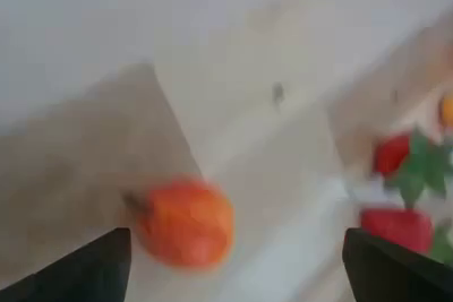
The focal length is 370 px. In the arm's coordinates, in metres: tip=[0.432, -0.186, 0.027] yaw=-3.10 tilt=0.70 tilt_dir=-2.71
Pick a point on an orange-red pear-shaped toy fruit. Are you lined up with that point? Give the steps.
Orange-red pear-shaped toy fruit: pixel (184, 210)
Where the gripper would land if it went straight down: (229, 239)
Offset right in the picture ≈ -0.017 m
Offset up in the picture ≈ 0.011 m
Picture right, in the arm's axes = (cos(yaw), sin(yaw)) = (cos(-3.10), sin(-3.10)) = (-0.999, -0.042)
Picture up, in the arm's axes = (-sin(yaw), cos(yaw)) = (0.042, -0.999)
Move = offset right × picture right + offset up × picture up = -0.017 × (-0.999, -0.042) + 0.011 × (0.042, -0.999) = (0.017, -0.010) m
New position = tip + move = (0.432, -0.186) + (0.017, -0.010) = (0.449, -0.196) m
Length of the move = √(0.017² + (-0.010)²) = 0.01972 m
Lined up (within 0.02 m)? 0.01972 < 0.02, so yes
